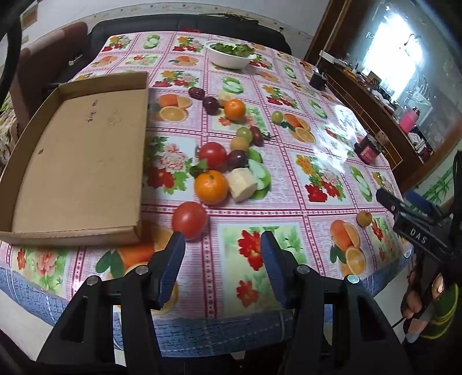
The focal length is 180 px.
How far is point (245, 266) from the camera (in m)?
0.15
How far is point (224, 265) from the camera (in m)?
0.15
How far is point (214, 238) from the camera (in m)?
0.17
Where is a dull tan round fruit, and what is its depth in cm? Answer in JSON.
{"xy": [363, 218], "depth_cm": 20.6}
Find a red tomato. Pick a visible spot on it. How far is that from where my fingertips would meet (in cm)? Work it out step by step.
Where the fingertips would meet: pixel (221, 235), depth ≈ 13.1 cm
Red tomato: pixel (190, 219), depth ≈ 14.3 cm
Ahead = object depth - fingertip depth = 14.3 - 13.1 = 1.2 cm
Right of the fingertips ≈ -2.6 cm
Down from the fingertips ≈ -1.0 cm
Total distance = √(ahead² + right² + down²) = √(1.2² + (-2.6)² + (-1.0)²) = 3.0 cm
